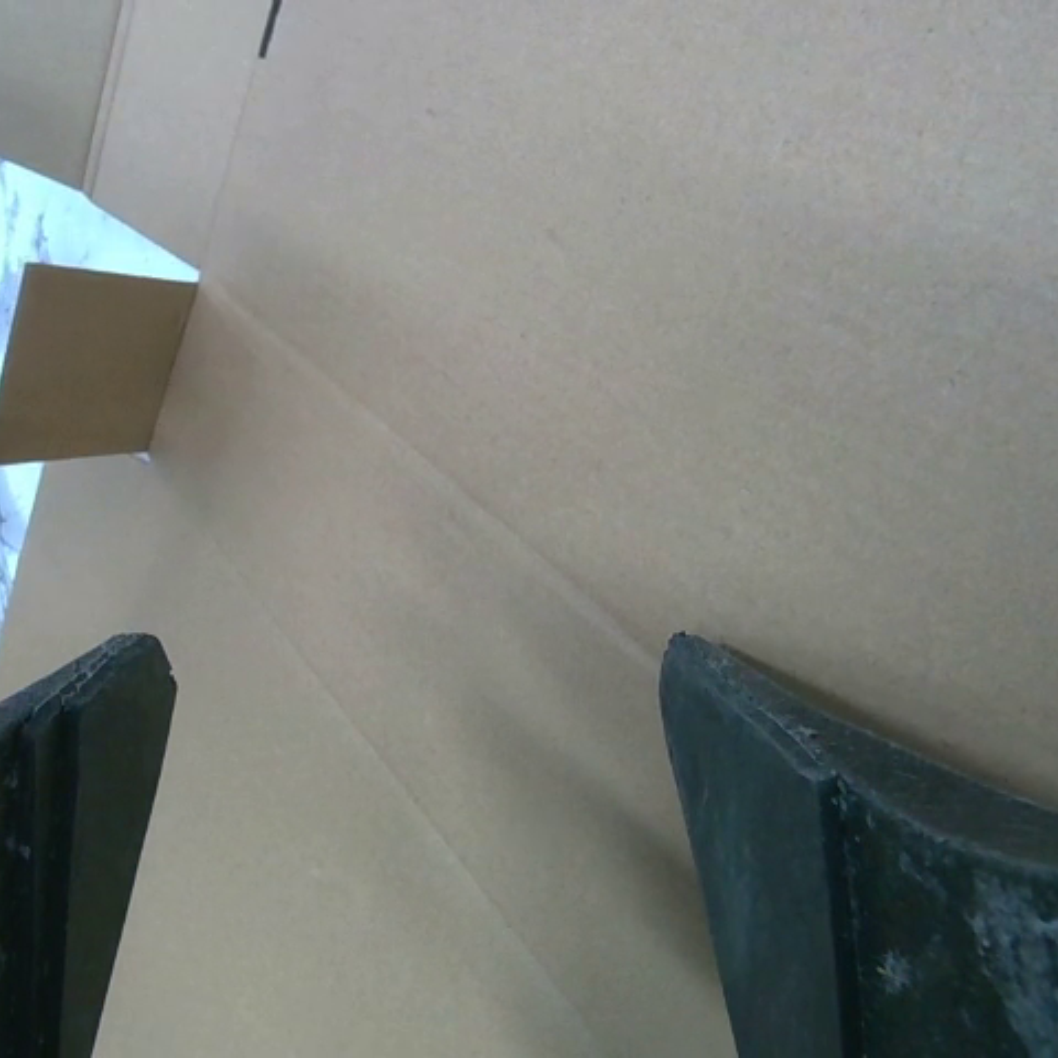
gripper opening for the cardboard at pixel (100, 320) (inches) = 2
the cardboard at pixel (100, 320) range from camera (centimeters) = 26
